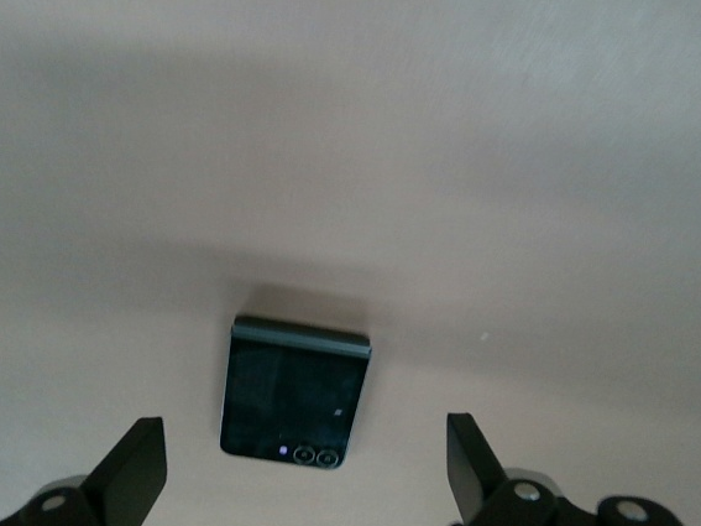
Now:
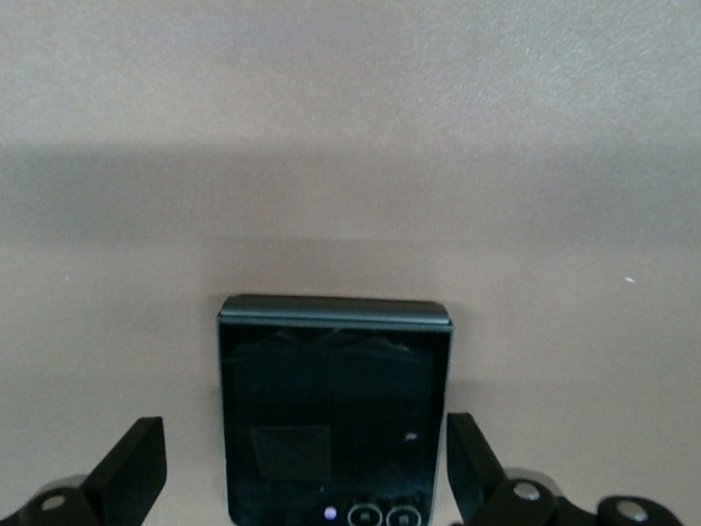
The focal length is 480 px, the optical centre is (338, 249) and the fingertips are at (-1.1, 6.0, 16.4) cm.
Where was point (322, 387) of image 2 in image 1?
[289, 378]
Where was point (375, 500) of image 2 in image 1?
[311, 445]
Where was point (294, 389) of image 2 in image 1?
[272, 378]
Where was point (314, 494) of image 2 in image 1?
[275, 438]
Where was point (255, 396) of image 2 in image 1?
[247, 379]
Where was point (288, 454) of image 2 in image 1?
[262, 413]
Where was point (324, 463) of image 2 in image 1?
[284, 421]
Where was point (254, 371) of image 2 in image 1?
[248, 365]
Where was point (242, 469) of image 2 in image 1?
[232, 419]
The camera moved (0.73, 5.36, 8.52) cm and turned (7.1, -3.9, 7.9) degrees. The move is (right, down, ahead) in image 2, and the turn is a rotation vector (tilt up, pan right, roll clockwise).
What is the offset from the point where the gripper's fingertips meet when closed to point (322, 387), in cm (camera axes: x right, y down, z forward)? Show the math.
Match in image 1: (289, 378)
Lens distortion: small
Corrected for the turn = (289, 378) rotated by (-7.1, 3.9, -7.9) degrees = (343, 447)
Disparity in y = 447 - 387 = 60 px
Pixels from centre = 447 - 249 = 198 px
Depth = (focal length · move down - pixels from centre · move ahead) / disparity = (480 · 5.36 - 198 · 8.52) / 60 = (2572.8 - 1686.96) / 60 = 885.84 / 60 = 14.8 cm
Right of the camera = (x - centre x) · depth / focal length = (322 - 338) · 14.8 / 480 = -0.5 cm
Down from the camera = (y - centre y) · depth / focal length = (387 - 249) · 14.8 / 480 = 4.3 cm
Offset = (right, down, depth) - fingertips = (-0.5, 4.3, 14.8) - (-1.1, 6.0, 16.4) = (0.6, -1.7, -1.6) cm
Between the fingers? no
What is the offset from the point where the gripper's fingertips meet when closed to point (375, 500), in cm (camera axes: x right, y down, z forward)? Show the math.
Match in image 1: (311, 445)
Lens distortion: small
Corrected for the turn = (311, 445) rotated by (-7.1, 3.9, -7.9) degrees = (376, 518)
Disparity in y = 518 - 500 = 18 px
Pixels from centre = 518 - 249 = 269 px
Depth = (focal length · move down - pixels from centre · move ahead) / disparity = (480 · 5.36 - 269 · 8.52) / 18 = (2572.8 - 2291.88) / 18 = 280.92 / 18 = 15.6 cm
Right of the camera = (x - centre x) · depth / focal length = (375 - 338) · 15.6 / 480 = 1.2 cm
Down from the camera = (y - centre y) · depth / focal length = (500 - 249) · 15.6 / 480 = 8.2 cm
Offset = (right, down, depth) - fingertips = (1.2, 8.2, 15.6) - (-1.1, 6.0, 16.4) = (2.3, 2.2, -0.8) cm
Between the fingers? no
